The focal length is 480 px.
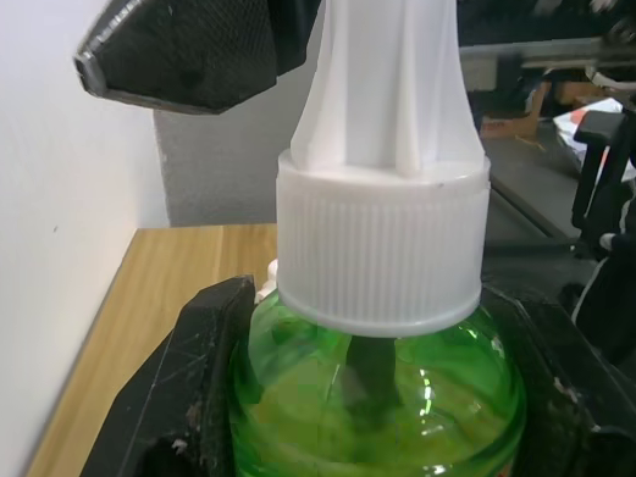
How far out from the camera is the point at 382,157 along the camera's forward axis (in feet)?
0.192

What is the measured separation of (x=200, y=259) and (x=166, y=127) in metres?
0.231

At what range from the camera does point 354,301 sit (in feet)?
0.200

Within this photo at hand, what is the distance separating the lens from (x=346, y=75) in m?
0.060

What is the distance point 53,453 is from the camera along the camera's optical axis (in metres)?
0.286

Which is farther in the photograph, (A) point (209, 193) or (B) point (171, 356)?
(A) point (209, 193)

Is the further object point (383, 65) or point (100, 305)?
point (100, 305)

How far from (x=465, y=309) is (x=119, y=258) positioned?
0.491m

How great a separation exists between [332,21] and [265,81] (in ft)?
0.144

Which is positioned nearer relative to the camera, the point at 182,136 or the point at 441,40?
the point at 441,40

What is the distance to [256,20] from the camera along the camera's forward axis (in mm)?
96

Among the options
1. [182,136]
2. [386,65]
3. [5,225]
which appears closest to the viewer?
[386,65]

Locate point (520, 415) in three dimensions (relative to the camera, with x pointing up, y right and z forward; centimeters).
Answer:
(-2.4, 2.7, 6.4)

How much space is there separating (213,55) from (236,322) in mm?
46

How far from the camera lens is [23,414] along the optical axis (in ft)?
0.970

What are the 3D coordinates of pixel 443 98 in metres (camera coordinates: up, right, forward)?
(0.017, 0.015, 0.059)

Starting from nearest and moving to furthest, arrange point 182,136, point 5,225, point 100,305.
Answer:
point 5,225
point 100,305
point 182,136

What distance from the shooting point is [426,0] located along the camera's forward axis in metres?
0.057

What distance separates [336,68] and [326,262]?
0.024 meters

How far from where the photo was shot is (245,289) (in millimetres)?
83

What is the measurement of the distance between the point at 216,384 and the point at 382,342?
0.022 m

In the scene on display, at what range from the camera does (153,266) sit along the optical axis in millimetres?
486

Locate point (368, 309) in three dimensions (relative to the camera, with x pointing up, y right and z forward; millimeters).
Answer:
(-9, 6, 61)
